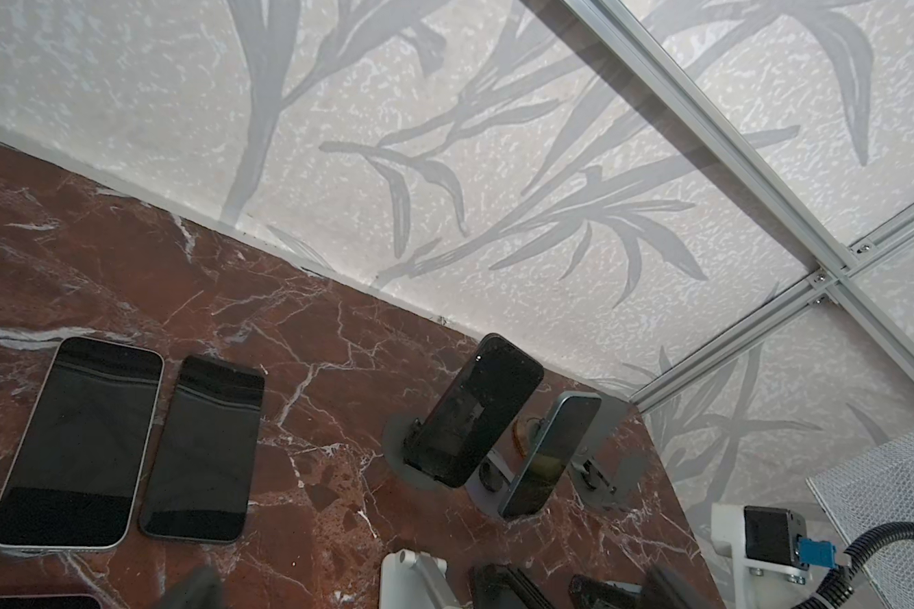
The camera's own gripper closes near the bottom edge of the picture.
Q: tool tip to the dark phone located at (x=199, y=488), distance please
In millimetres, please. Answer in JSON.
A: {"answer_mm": 317}
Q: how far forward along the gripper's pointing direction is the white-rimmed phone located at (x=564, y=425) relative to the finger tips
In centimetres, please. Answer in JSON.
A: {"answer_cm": 30.8}
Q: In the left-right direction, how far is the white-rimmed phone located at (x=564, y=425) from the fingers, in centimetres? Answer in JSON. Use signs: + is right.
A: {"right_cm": 13.6}
